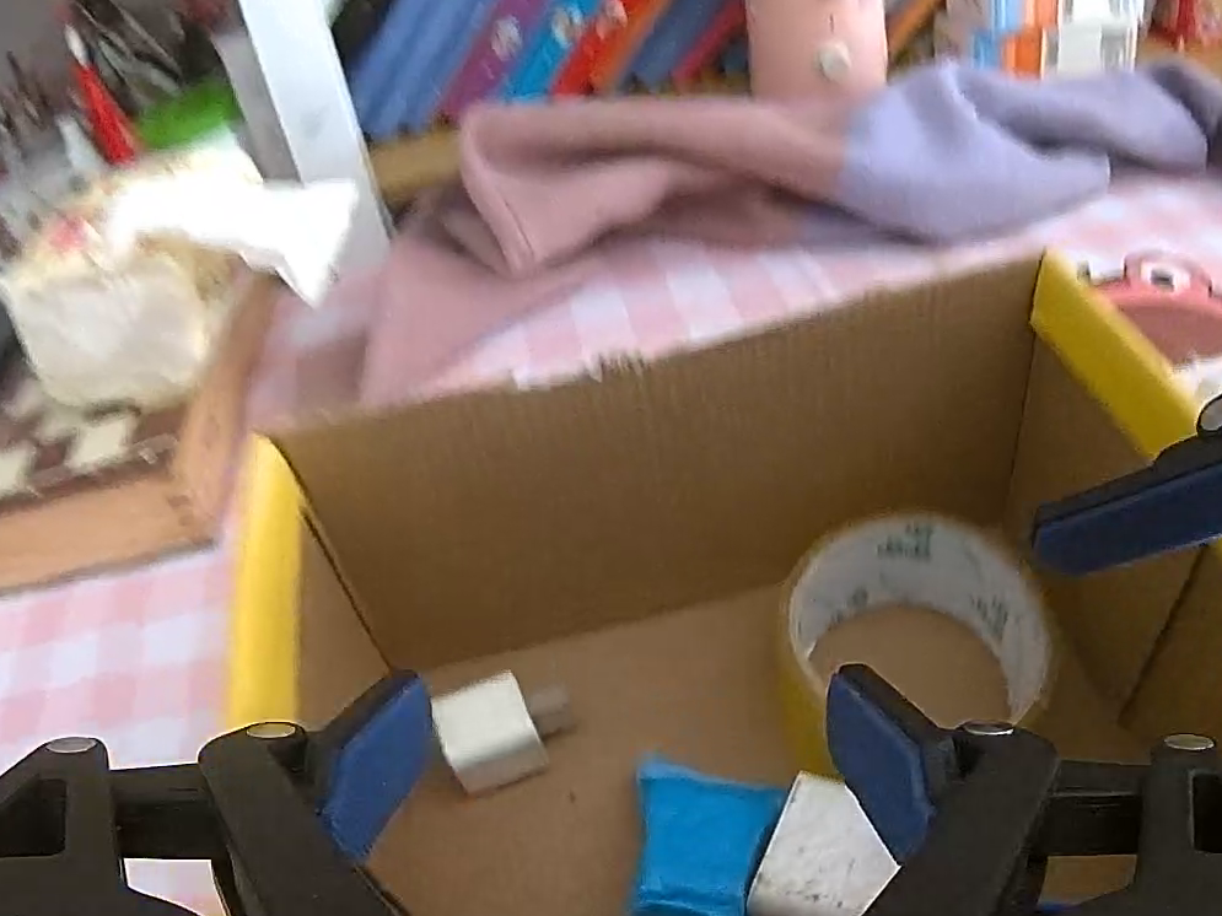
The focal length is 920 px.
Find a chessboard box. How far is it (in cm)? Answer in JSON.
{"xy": [80, 488], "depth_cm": 34.1}
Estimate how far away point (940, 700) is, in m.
0.274
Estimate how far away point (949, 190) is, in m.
0.437
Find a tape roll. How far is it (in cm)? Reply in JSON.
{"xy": [918, 614], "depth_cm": 29.9}
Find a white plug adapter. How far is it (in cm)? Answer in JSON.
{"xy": [817, 858], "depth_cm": 21.8}
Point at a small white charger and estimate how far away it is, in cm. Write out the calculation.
Position in the image: (496, 727)
Opposite edges: (487, 678), (524, 778)
Size in pixels = √((524 − 487)² + (778 − 678)²) = 107 px
True size ≈ 3.3 cm
Depth = focal length × true size / size in pixels = 920 × 3.3 / 107 = 28.4 cm
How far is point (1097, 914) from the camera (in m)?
0.059
